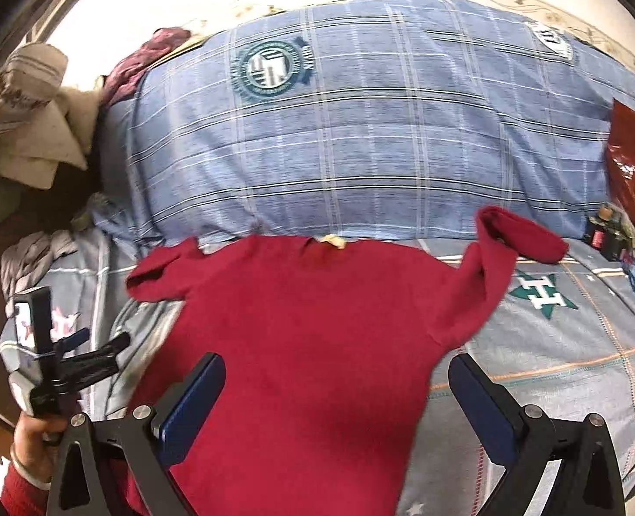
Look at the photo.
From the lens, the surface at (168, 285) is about 40.2 cm away.
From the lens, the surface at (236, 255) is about 44.2 cm away.
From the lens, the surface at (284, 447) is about 18.8 cm away.
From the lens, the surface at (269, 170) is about 43.1 cm away.
